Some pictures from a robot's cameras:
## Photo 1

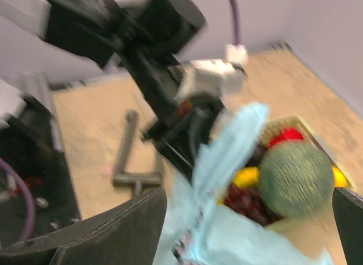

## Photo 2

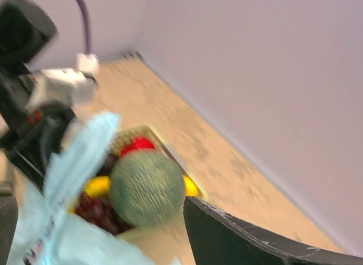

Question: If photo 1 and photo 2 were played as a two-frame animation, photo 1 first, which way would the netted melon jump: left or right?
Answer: Left.

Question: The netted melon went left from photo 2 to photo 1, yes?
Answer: No.

